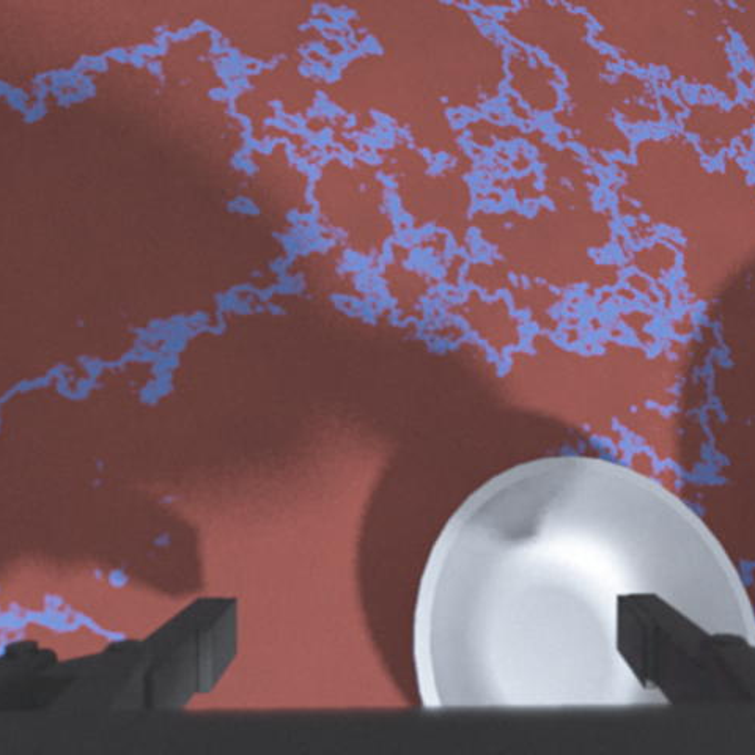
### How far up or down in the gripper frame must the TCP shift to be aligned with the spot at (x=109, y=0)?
15.5 cm up

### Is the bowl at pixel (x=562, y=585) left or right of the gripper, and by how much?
3.3 cm right

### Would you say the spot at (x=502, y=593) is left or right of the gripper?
right

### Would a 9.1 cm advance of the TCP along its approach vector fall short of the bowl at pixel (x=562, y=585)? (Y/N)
N

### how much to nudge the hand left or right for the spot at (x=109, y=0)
9.0 cm left

